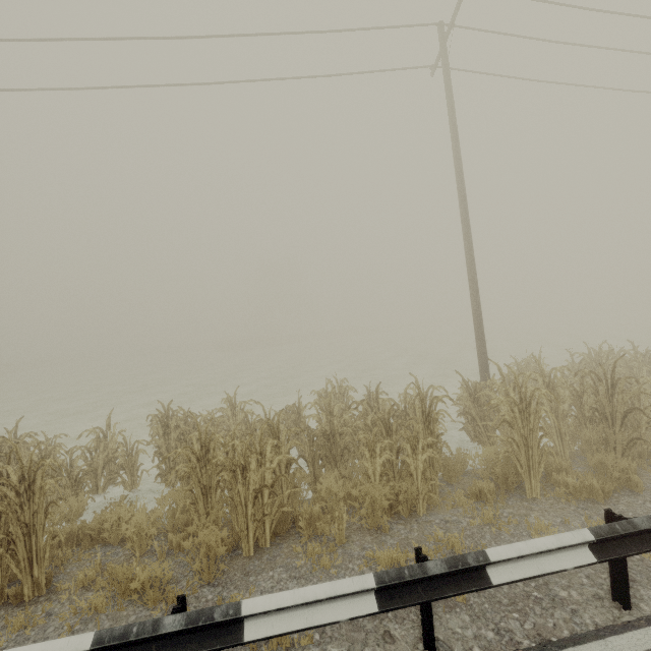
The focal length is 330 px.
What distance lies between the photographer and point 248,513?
175 inches

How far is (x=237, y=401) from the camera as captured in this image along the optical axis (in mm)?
17094

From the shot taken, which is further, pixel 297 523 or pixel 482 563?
pixel 297 523

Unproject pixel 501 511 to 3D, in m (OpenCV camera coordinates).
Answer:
(2.50, 2.63, 4.61)

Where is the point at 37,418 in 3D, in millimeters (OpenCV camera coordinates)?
(-16058, 5183, 18125)

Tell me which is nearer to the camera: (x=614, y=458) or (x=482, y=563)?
(x=482, y=563)

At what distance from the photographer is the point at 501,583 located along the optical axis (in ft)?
8.87

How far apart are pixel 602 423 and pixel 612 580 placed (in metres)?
3.53

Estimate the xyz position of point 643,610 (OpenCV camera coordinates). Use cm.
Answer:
(303, 272, 310)

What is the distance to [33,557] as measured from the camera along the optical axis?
408 cm

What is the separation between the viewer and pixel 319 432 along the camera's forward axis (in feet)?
22.0

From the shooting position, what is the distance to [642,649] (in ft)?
8.71

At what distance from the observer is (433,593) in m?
2.64

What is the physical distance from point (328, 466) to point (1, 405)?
30.0 m

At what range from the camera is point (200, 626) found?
7.77 feet

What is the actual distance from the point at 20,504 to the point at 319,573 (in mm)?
3786

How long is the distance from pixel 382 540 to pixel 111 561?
3680 millimetres

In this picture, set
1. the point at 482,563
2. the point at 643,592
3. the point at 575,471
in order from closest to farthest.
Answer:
1. the point at 482,563
2. the point at 643,592
3. the point at 575,471

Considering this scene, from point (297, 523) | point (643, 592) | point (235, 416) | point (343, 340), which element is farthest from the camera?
point (343, 340)

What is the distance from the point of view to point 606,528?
9.52 ft

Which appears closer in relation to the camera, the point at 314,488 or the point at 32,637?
the point at 32,637

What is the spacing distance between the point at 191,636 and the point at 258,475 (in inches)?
81.7

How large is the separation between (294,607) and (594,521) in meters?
4.12
